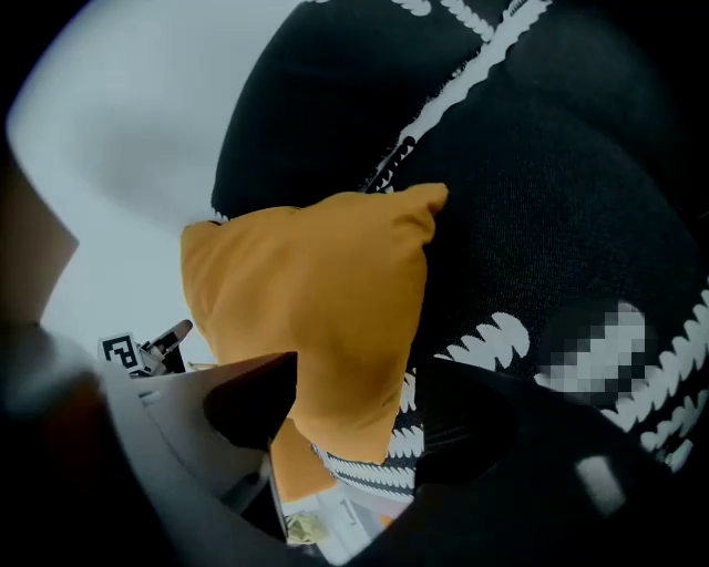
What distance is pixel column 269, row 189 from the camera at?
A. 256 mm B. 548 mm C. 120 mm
A

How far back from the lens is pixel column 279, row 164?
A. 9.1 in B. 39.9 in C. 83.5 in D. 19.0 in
A

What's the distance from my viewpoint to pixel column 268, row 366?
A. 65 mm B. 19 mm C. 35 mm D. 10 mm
A

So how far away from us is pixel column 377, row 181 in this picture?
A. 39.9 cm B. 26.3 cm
B

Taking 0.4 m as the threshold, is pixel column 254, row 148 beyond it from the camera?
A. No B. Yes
A

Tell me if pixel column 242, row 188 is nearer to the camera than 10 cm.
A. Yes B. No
B

